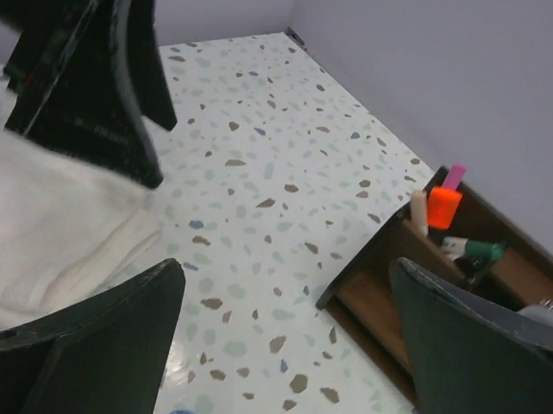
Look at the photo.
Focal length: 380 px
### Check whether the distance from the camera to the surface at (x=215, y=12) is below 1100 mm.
Yes.

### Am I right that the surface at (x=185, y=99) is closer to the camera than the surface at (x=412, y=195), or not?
No.

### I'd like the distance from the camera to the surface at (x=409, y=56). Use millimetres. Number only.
603

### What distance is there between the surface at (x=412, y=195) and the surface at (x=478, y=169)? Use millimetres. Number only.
328

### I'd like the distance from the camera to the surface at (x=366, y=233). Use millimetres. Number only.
473

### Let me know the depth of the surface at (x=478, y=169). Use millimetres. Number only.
567

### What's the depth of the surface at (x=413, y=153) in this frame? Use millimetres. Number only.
604

